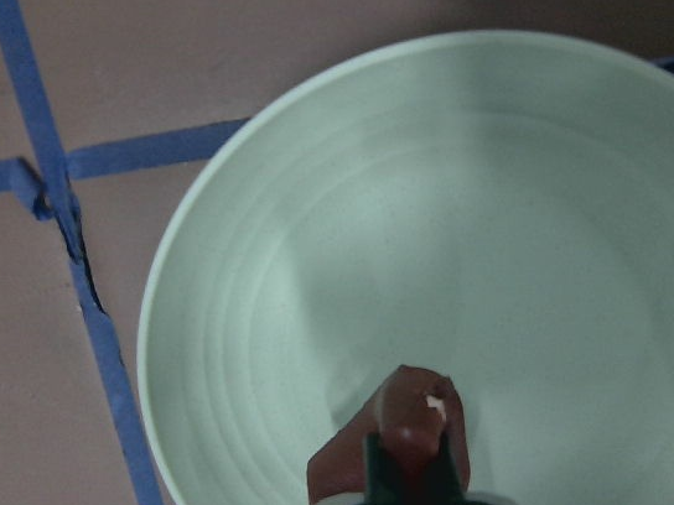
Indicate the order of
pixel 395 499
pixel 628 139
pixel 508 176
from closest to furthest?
1. pixel 395 499
2. pixel 628 139
3. pixel 508 176

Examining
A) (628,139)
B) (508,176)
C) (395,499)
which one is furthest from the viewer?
(508,176)

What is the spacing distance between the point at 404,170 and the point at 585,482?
13.1 centimetres

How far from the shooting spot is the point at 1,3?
208 mm

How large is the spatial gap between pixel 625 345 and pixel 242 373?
13.8cm

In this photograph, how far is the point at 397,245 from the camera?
203 millimetres

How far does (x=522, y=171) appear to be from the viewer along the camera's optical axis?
189 mm

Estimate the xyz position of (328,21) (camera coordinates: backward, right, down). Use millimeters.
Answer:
(-197, -3, -78)

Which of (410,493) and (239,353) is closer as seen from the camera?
(410,493)

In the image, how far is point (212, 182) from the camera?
0.585ft

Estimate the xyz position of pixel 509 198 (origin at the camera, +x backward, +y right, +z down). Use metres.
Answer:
(-0.194, 0.059, -0.018)

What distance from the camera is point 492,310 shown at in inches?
7.97

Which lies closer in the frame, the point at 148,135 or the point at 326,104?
the point at 326,104

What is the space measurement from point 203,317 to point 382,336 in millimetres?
64

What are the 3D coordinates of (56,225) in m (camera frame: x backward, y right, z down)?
(-0.223, -0.107, -0.010)

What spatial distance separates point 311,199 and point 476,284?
6.5 cm

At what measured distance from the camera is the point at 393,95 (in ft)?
0.568

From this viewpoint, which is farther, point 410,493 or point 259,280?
point 259,280

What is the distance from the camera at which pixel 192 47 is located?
20.4 cm

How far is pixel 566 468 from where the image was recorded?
8.19 inches

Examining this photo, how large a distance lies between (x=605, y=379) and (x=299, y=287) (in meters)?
0.116

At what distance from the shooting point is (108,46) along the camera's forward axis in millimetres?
207

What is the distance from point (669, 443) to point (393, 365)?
0.099 metres
